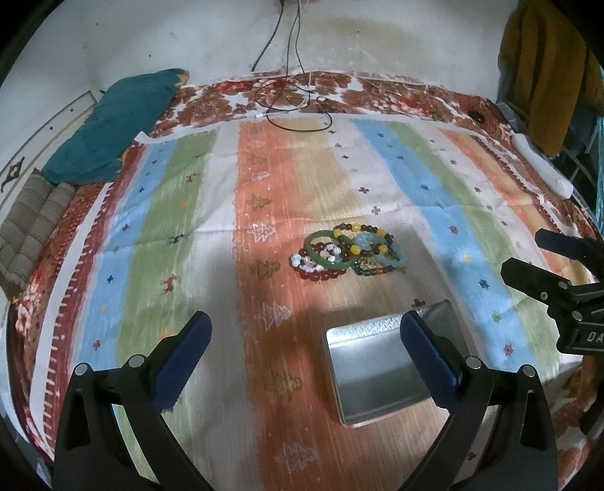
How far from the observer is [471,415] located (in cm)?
4.1

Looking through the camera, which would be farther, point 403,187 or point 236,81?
point 236,81

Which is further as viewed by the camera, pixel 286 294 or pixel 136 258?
pixel 136 258

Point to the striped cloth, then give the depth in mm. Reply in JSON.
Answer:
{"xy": [170, 212], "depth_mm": 361}

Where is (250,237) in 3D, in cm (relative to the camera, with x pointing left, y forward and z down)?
(8.1, 32.9, -1.7)

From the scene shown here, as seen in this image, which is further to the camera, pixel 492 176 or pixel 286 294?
pixel 492 176

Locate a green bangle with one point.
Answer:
[326,254]

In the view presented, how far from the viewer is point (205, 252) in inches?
12.16

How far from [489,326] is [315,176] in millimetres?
394

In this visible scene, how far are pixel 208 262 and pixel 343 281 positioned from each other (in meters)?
0.185

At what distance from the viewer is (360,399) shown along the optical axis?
20.5 cm

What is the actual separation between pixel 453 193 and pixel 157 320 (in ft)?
1.899

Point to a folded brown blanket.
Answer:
[30,230]

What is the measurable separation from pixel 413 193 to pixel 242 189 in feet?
1.052

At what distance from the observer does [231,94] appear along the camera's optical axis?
66.4 centimetres

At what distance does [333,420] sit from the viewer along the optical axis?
0.624 feet

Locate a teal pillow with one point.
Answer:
(117, 125)

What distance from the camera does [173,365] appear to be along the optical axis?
0.069 m

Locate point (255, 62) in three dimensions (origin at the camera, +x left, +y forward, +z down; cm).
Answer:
(20.2, 69.2, -75.1)

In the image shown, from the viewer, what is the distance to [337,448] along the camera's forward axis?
0.556 feet

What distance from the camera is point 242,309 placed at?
0.260 meters
